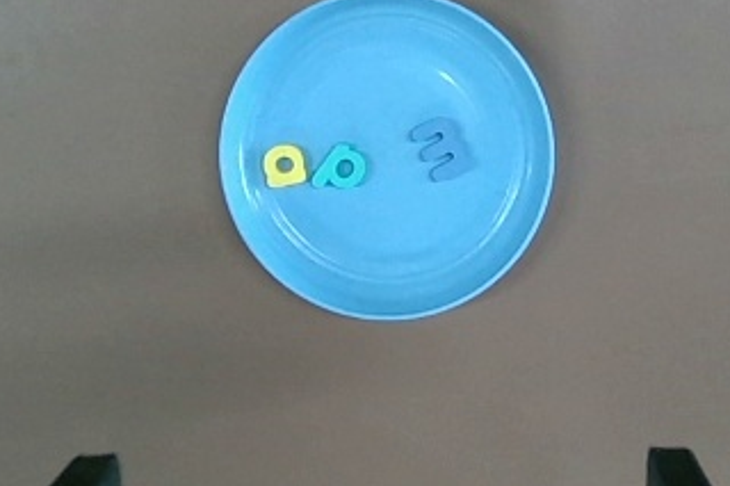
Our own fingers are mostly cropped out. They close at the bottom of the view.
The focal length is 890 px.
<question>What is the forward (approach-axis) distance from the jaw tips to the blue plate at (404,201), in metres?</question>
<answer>0.382 m</answer>
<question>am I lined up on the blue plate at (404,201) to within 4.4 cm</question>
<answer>yep</answer>
